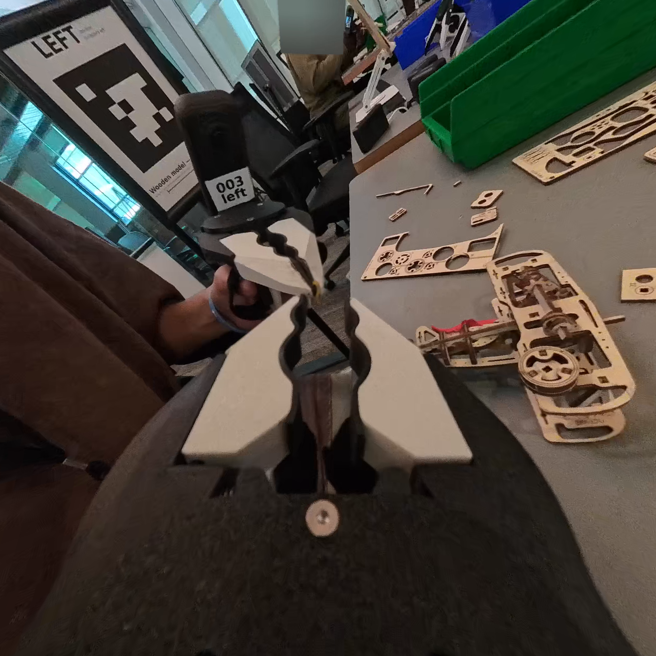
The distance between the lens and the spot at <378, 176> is 616 millimeters.
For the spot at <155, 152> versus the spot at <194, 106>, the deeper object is the spot at <155, 152>.
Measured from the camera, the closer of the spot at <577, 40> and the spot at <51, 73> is the spot at <577, 40>.
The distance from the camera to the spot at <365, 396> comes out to 79 millimeters.
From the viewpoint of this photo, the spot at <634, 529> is 132 millimeters away.
